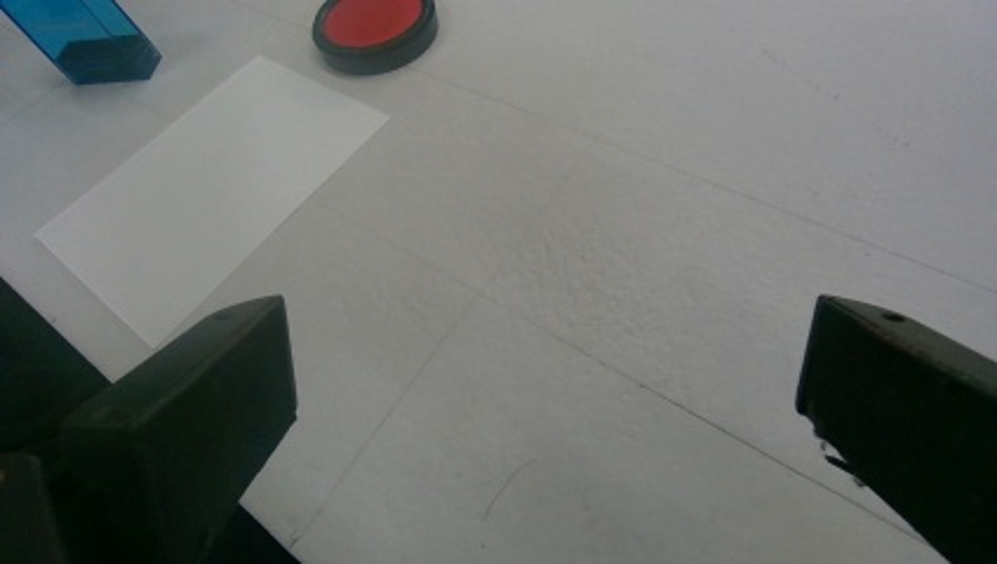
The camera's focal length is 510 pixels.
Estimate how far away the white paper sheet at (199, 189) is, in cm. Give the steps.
Physical size: about 14.7 cm
Endpoints: (95, 292), (311, 80)
Size in pixels = sqrt((311 - 95)^2 + (292 - 80)^2) = 303 px
Depth = focal length * physical size / size in pixels = 510 * 14.7 / 303 = 24.7 cm
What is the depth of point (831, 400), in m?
0.085
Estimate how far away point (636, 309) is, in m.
0.188
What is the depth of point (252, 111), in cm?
27.0
